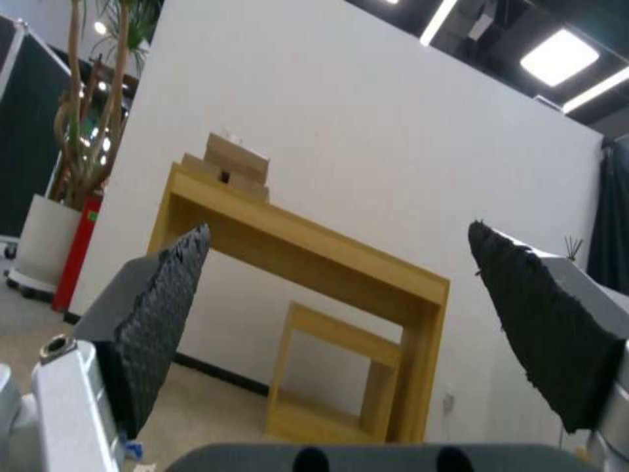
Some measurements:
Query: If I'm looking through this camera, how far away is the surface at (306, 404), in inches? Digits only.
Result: 70.3
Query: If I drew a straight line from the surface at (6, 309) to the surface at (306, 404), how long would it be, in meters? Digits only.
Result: 1.670
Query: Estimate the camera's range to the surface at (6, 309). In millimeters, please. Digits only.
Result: 1699
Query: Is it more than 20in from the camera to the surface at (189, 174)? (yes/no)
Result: Yes
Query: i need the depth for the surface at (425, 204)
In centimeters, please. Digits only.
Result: 225.0
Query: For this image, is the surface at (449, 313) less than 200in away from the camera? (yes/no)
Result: Yes
